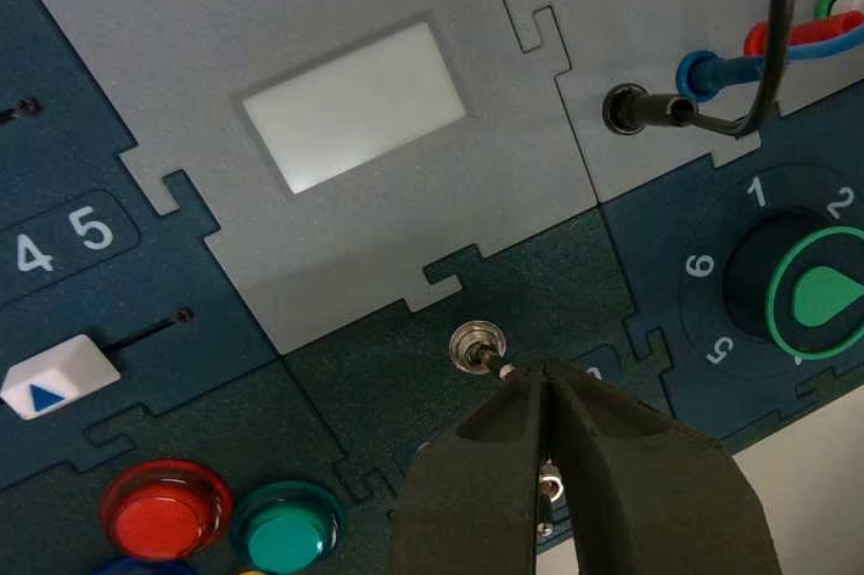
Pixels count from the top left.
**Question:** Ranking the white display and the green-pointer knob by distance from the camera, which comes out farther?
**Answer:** The green-pointer knob

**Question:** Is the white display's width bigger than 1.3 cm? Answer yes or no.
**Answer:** Yes

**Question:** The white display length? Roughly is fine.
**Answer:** 5 cm

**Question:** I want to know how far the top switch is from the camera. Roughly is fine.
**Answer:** 16 cm

